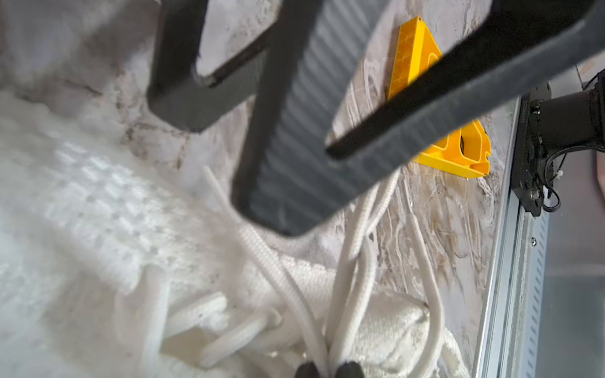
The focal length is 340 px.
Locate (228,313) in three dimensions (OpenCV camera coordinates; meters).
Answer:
(-0.018, 0.030, 0.089)

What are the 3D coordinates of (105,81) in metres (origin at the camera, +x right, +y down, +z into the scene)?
(-0.067, -0.035, 0.123)

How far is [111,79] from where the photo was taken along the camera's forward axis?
0.124 m

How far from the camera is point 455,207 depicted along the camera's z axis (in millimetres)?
270

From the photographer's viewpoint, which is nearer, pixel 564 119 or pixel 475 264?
pixel 475 264

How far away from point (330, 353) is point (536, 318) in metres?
0.383

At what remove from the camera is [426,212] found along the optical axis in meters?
0.241

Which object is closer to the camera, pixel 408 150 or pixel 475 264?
pixel 408 150

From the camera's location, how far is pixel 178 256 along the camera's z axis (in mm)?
88

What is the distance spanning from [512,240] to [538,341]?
116 millimetres

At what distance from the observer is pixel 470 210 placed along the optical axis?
283mm

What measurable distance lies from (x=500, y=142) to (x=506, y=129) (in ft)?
0.081

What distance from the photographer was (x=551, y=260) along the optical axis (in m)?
0.409

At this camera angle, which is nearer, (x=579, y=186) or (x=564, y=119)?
(x=564, y=119)

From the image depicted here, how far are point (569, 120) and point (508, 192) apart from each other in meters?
0.106

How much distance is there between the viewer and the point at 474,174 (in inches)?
10.69

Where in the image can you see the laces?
(354,277)

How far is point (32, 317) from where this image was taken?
0.255 feet
